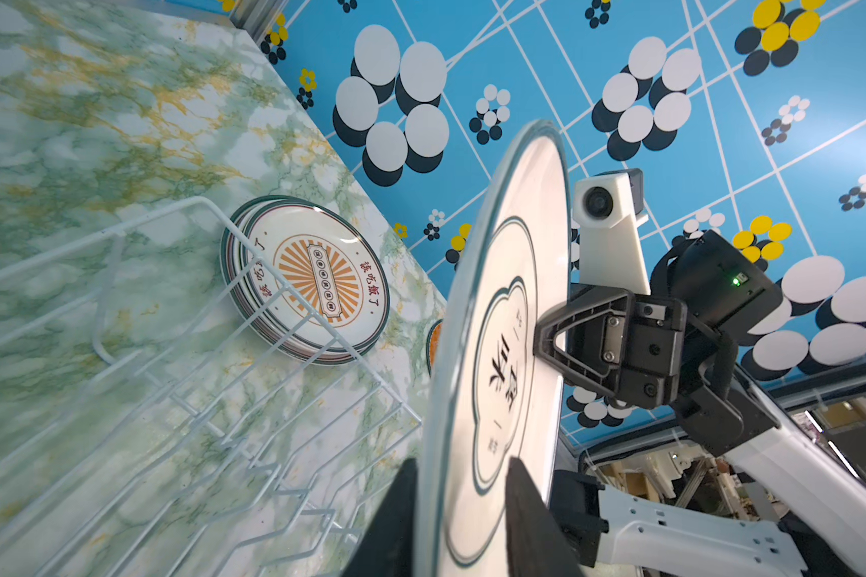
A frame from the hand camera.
<question>Measuring x from the photo's centre, increasing to the right, is the dish rack seen at (181,467)'s horizontal error negative or positive?</question>
<answer>negative</answer>
<question>If a spotlight crossed the photo starting at the right edge, would it light the dish rack seen at (181,467) before or after lighting the centre?</question>
<answer>after</answer>
